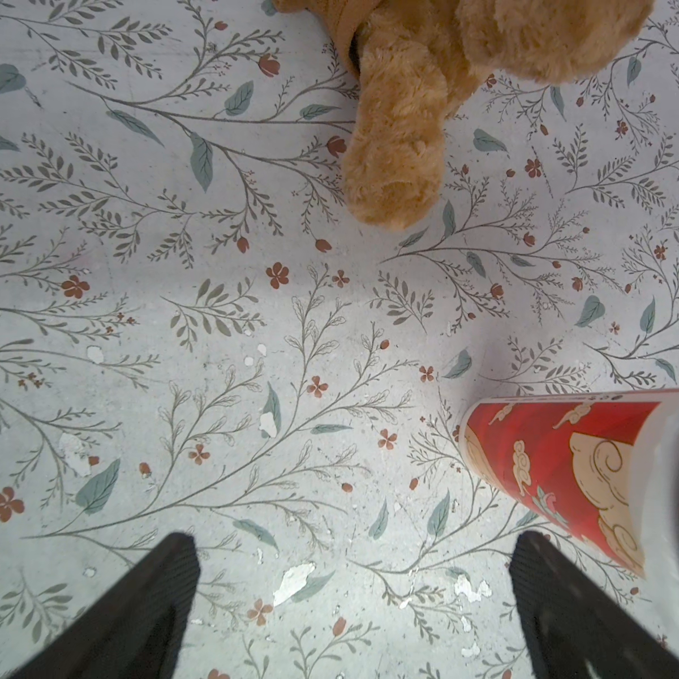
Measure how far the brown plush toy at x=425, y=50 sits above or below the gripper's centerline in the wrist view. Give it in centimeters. 13.1 cm up
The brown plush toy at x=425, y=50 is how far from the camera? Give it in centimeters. approx. 24.0 cm
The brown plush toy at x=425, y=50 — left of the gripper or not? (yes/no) no
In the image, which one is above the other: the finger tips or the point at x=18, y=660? the finger tips
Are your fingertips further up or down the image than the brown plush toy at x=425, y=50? down
